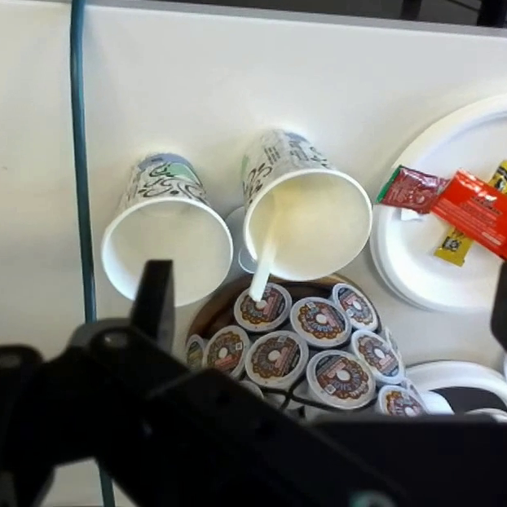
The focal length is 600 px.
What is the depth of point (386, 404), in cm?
42.1
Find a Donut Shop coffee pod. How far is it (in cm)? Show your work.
Location: (319, 320)
Opposite edges: (299, 300), (341, 343)
Span in the image = sqrt((341 - 299)^2 + (343 - 300)^2) = 60 px
Physical span: about 4.8 cm
Distance = focal length * physical span / span in the image = 600 * 4.8 / 60 = 48.0 cm
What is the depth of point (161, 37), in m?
0.437
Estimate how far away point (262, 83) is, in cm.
46.4
